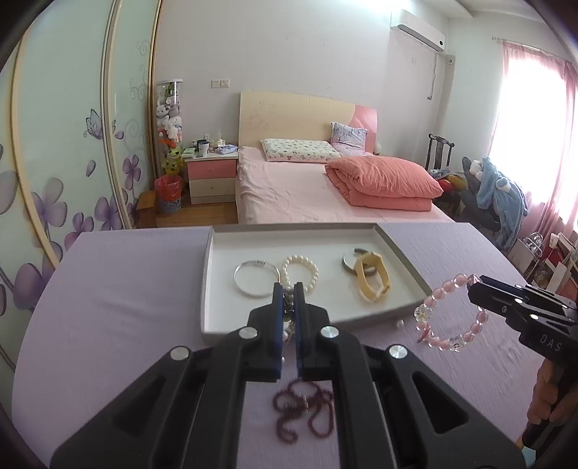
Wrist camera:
Question: is pixel (135, 194) nearer to camera compared to pixel (125, 114)
Return a boolean.
Answer: false

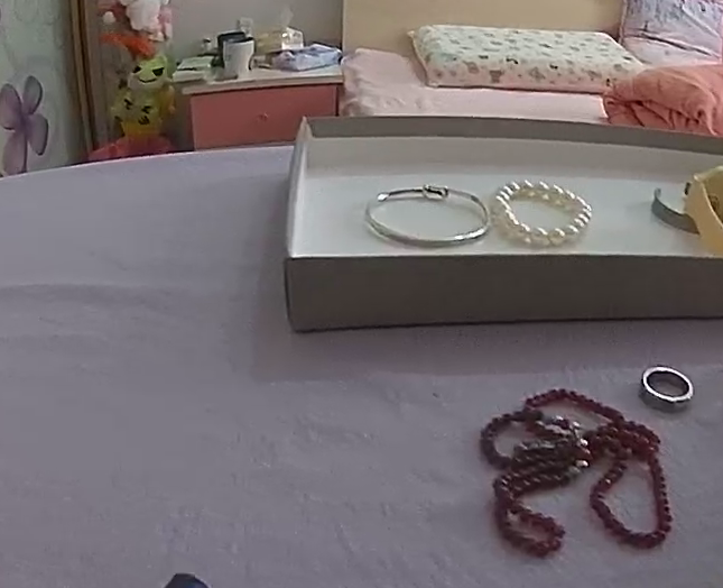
Question: is pixel (95, 337) nearer to camera compared to pixel (322, 182)
Return a boolean.
Answer: true

